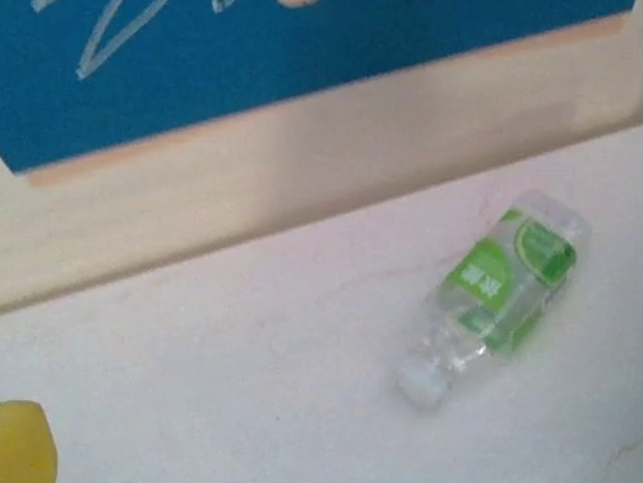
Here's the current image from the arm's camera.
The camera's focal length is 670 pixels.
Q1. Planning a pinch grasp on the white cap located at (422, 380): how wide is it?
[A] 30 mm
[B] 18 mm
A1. A

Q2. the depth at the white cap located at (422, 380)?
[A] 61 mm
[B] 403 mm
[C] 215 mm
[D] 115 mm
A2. B

